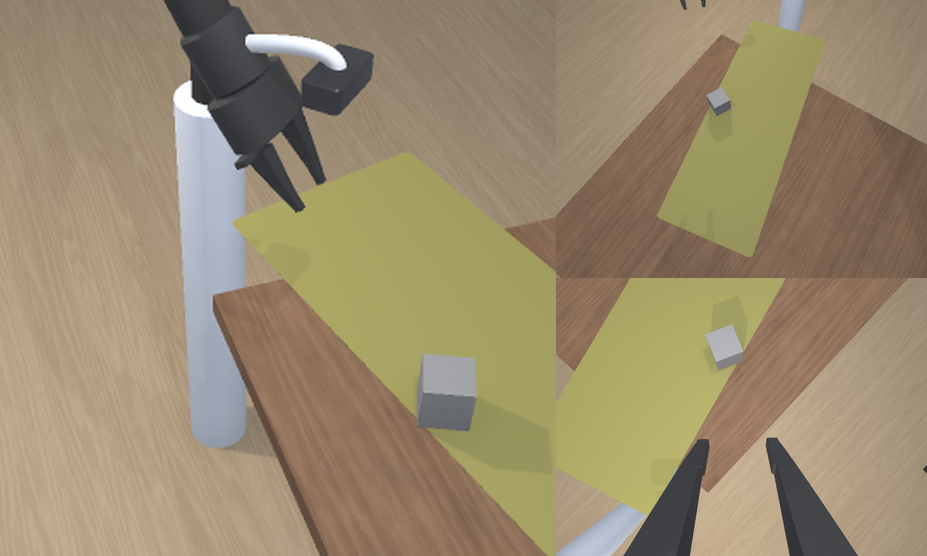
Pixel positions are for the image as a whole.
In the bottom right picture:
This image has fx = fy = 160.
- Please say distance from gripper finger tip until the block at pixel (724, 347). [inches] Return JSON.
- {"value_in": 8.4}
